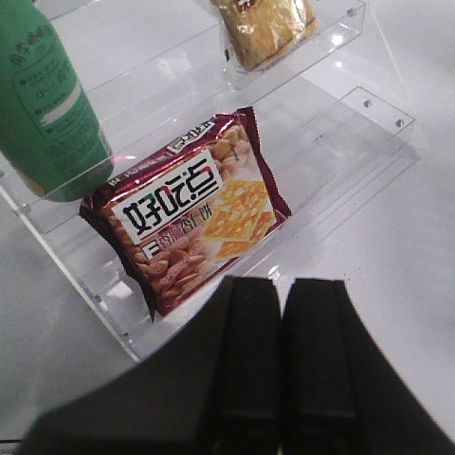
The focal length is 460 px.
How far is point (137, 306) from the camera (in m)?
0.403
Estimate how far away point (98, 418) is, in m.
0.064
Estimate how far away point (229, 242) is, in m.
0.388
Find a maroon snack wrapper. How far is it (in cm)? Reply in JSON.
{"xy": [195, 206], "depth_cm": 34.9}
